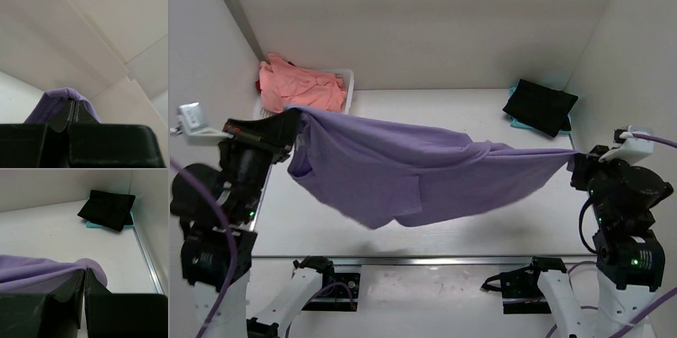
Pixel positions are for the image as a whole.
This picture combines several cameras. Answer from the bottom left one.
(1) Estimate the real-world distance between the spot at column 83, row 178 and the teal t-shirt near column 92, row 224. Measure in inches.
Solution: 9.2
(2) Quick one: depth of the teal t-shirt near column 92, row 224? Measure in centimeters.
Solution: 65.6
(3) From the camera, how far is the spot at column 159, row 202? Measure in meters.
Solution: 0.449
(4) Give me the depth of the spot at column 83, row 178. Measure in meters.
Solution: 0.670
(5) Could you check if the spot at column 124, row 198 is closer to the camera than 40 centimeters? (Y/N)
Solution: N.
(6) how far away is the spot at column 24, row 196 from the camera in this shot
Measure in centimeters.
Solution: 71.9
